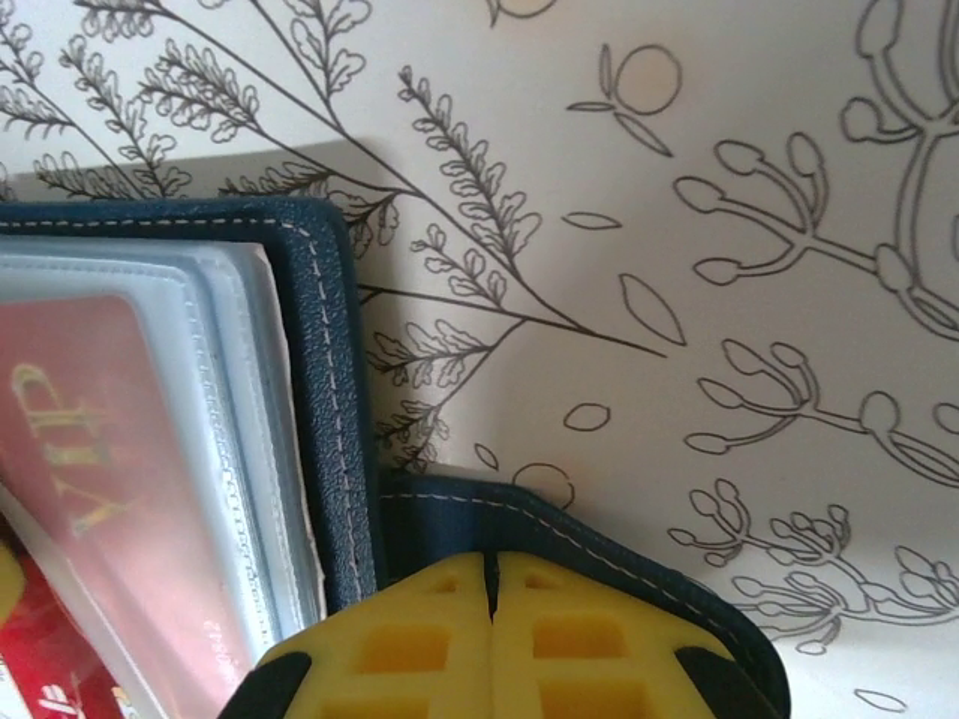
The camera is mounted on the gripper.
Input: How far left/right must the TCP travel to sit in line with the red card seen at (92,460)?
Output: 58 millimetres to the left
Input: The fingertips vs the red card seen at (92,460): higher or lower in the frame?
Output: lower
